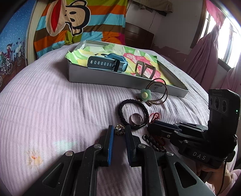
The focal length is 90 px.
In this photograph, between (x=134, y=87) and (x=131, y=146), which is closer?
(x=131, y=146)

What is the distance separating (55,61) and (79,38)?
1059 mm

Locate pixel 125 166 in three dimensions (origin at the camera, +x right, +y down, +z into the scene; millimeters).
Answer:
(6, 61, 77)

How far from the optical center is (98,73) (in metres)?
0.142

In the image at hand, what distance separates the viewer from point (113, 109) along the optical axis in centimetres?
13.0

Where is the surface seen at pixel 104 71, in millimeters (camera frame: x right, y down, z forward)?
(-24, -54, 141)

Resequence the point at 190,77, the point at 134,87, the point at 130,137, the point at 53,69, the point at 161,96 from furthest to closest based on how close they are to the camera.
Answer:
the point at 190,77, the point at 161,96, the point at 134,87, the point at 53,69, the point at 130,137

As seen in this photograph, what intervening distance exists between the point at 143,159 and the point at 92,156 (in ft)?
0.132

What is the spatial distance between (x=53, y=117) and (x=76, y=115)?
2.8 cm

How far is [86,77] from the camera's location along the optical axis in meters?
0.143

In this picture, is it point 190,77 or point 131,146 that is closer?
point 131,146

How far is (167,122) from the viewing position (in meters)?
0.156

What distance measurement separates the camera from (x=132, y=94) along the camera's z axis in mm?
169

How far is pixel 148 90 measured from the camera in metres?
0.165

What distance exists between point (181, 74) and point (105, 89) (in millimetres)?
461

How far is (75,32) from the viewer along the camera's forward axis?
827 millimetres

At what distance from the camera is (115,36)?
105.4 cm
